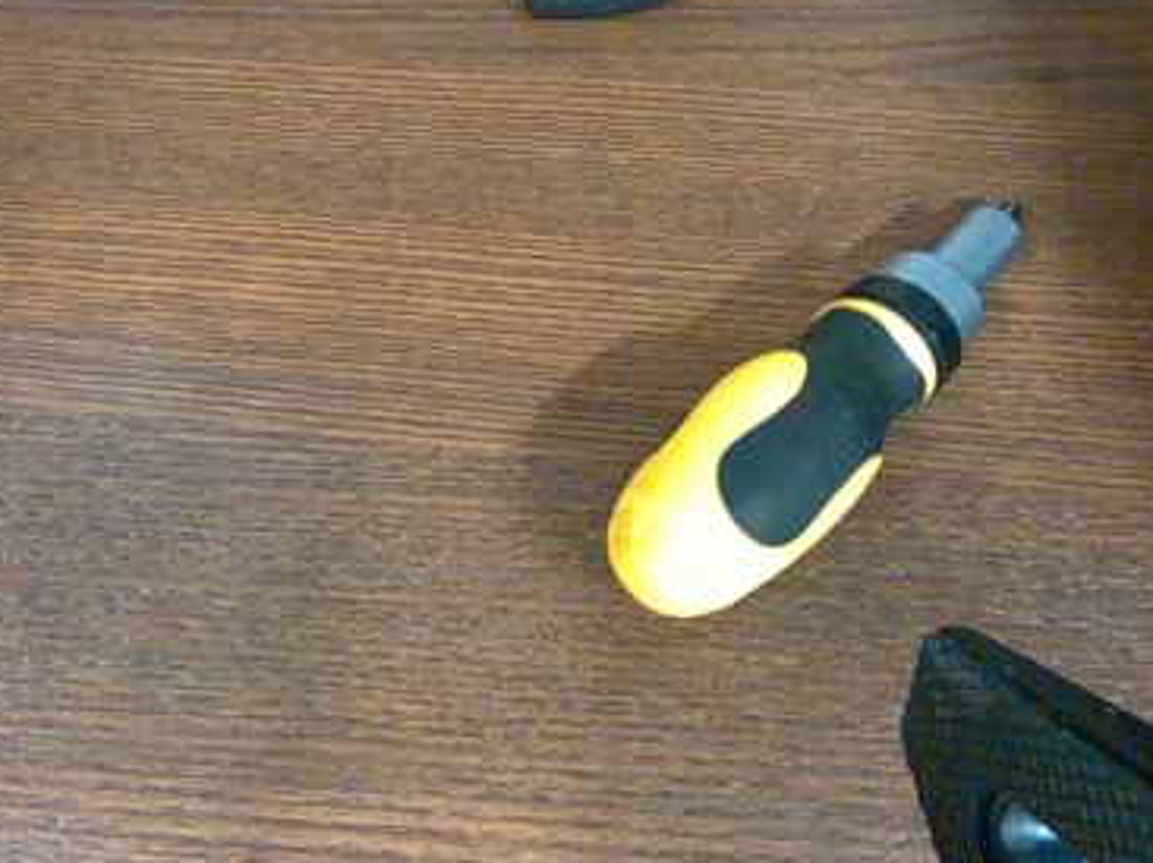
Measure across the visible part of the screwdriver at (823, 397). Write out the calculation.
Real size ≈ 2.4 cm
Endpoints: (779, 354), (882, 456)
Apparent size = √((882 - 779)² + (456 - 354)²) = 145 px
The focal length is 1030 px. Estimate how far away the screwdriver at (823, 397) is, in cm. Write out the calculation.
Distance = focal length × real size / apparent size = 1030 × 2.4 / 145 = 17.0 cm
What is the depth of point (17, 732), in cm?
17.7
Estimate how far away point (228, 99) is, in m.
0.242
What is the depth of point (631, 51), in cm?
24.5
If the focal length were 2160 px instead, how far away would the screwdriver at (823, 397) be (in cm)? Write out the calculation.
Distance = focal length × real size / apparent size = 2160 × 2.4 / 145 = 35.8 cm
